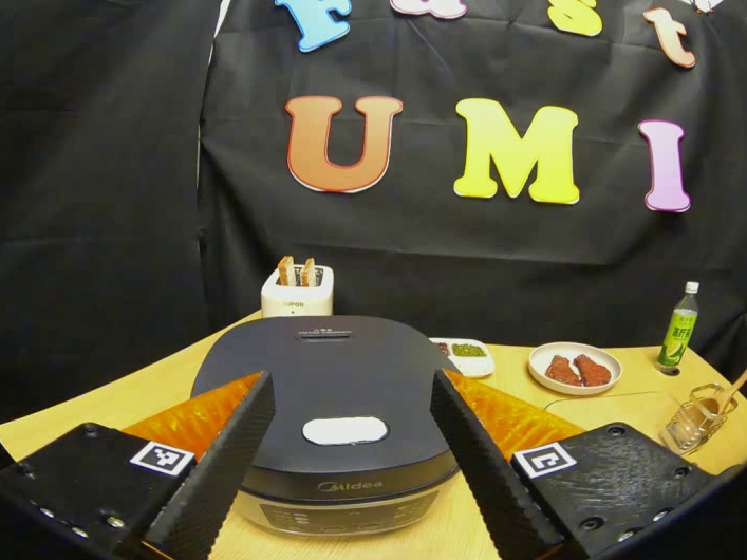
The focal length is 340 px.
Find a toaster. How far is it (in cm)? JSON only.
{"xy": [298, 291], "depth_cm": 59.7}
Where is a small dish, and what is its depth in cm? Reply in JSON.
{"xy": [468, 354], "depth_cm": 65.6}
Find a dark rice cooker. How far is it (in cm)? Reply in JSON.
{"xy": [327, 365], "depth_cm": 27.1}
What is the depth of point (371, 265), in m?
0.915
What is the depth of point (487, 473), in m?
0.071
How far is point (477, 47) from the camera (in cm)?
81.5
